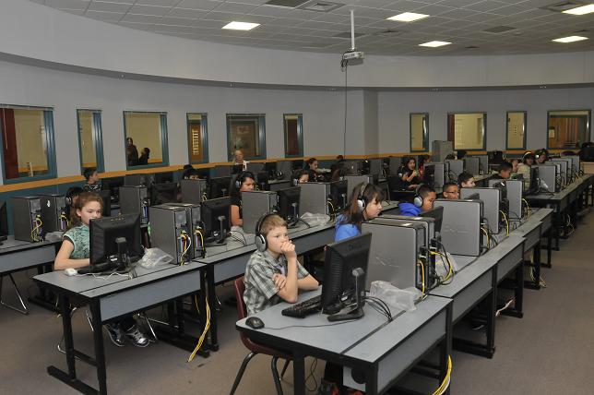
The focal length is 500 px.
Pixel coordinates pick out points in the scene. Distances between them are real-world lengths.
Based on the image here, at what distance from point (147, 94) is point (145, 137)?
1577 millimetres

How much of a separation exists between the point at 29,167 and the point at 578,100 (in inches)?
531

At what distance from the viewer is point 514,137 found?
46.8 feet

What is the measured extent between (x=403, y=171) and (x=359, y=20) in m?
2.93

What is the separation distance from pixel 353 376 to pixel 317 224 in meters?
3.09

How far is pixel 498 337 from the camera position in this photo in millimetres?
4062

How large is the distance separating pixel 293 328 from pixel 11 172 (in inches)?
265

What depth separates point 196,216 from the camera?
3.86 m

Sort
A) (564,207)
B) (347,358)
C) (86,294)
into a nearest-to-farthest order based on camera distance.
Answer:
(347,358), (86,294), (564,207)

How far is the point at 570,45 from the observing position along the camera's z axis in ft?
38.5

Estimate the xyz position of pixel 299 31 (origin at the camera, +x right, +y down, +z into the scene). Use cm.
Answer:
(4, -309, 934)

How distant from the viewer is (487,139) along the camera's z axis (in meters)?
14.4

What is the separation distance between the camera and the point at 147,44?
888 cm

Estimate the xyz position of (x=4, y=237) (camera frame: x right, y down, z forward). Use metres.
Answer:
(-2.84, 0.39, 4.85)

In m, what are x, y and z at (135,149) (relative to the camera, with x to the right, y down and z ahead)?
(-3.28, -0.96, 10.14)

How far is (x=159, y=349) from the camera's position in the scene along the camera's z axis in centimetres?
399

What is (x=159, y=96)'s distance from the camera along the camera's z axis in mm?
10180

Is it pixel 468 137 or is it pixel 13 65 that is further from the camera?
pixel 468 137

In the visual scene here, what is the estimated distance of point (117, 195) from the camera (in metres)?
6.98

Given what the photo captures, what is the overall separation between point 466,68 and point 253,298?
1175cm

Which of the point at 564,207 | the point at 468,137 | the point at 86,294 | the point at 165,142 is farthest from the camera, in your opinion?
the point at 468,137

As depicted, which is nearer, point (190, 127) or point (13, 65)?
point (13, 65)
